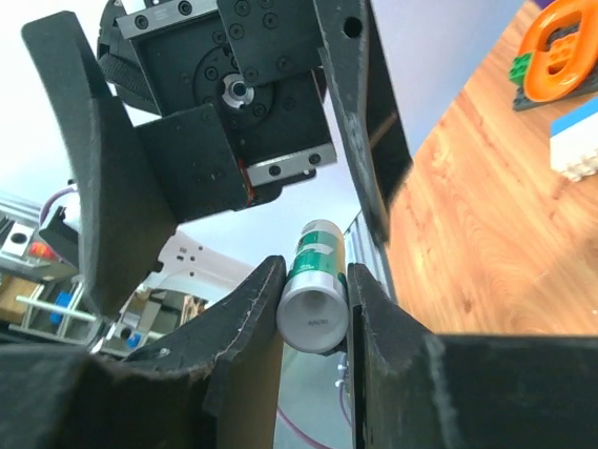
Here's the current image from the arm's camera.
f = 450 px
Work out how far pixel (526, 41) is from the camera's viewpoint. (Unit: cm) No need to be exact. About 54 cm.
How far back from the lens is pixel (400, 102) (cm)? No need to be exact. About 76 cm.
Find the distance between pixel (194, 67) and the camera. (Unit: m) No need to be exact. About 0.21 m.
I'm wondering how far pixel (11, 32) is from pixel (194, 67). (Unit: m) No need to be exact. About 0.66 m.
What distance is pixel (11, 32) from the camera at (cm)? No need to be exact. About 70 cm.
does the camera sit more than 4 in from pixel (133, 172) Yes.
